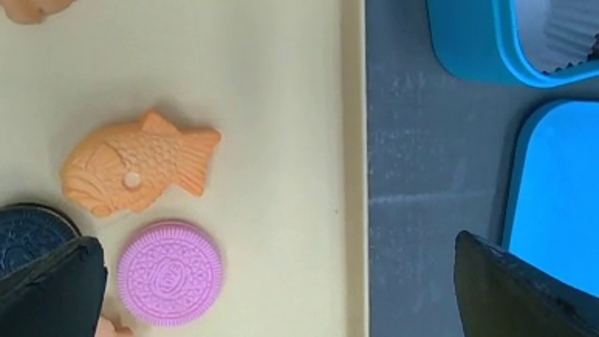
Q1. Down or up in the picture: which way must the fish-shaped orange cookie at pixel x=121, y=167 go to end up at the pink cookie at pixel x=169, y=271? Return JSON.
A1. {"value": "down"}

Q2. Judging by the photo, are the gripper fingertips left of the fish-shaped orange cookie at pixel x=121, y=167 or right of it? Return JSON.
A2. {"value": "right"}

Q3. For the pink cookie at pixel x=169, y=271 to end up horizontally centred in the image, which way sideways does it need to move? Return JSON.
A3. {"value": "right"}

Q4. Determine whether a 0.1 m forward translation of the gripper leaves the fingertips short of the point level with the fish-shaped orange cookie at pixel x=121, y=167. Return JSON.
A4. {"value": false}

